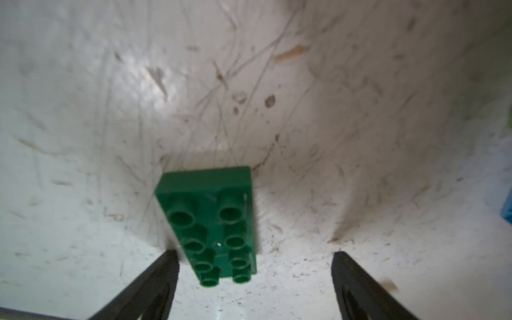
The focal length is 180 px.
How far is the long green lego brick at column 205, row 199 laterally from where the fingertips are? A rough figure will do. Left by 18 millimeters
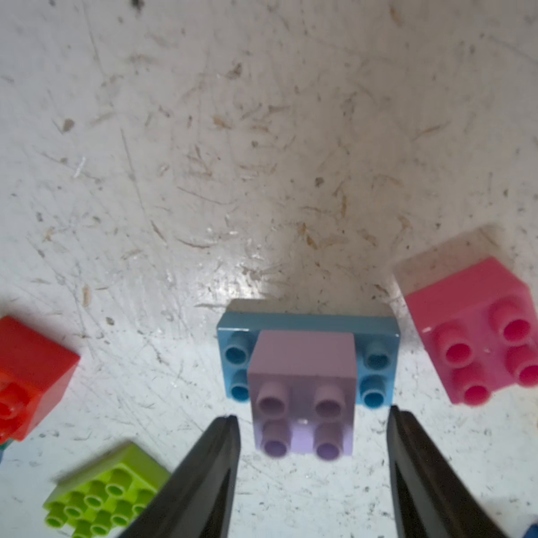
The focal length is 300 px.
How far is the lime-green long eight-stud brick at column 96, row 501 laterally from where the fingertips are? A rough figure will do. Left by 100 millimeters
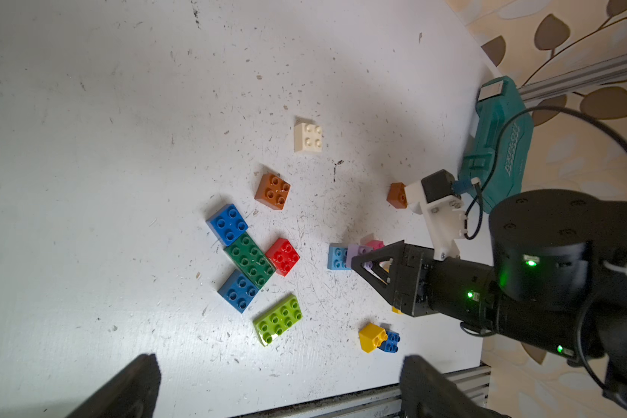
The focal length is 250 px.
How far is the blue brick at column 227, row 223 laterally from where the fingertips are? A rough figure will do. Left by 56 millimeters
